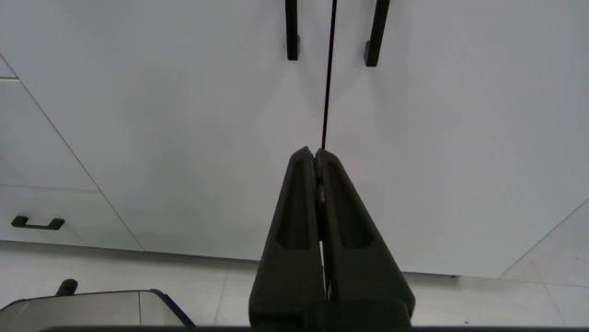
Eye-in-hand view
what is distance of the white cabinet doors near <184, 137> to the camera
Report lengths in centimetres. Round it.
40cm
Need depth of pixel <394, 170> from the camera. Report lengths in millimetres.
402mm
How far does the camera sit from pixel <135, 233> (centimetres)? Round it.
61cm
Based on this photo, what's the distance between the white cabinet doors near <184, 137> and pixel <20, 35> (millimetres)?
198mm
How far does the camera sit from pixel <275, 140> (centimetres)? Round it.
39cm
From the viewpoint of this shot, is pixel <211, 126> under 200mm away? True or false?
False
